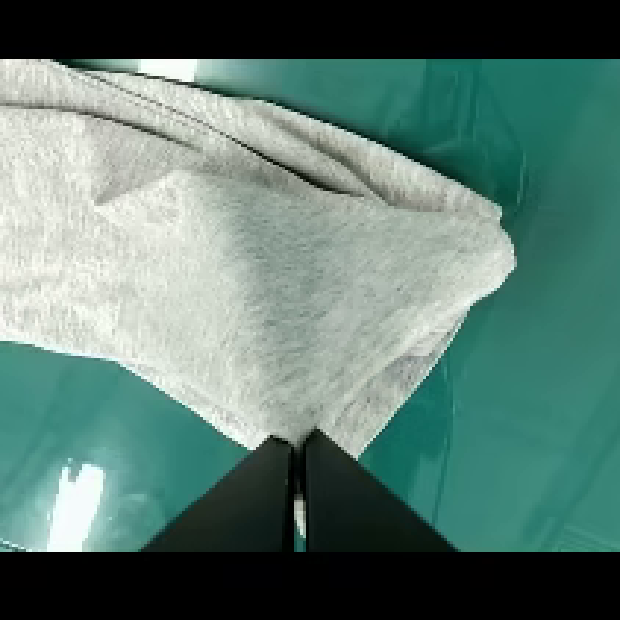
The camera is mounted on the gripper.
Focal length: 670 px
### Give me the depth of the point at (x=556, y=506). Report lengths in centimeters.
34.3 cm from the camera.

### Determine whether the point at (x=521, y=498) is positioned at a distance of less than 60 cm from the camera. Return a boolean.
true

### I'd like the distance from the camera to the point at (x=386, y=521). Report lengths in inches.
The camera is 4.4 in from the point at (x=386, y=521).

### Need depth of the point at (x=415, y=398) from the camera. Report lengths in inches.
Around 13.0 in.

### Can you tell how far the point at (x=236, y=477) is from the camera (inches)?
It's about 5.1 in away.

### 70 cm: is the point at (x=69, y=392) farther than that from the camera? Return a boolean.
false

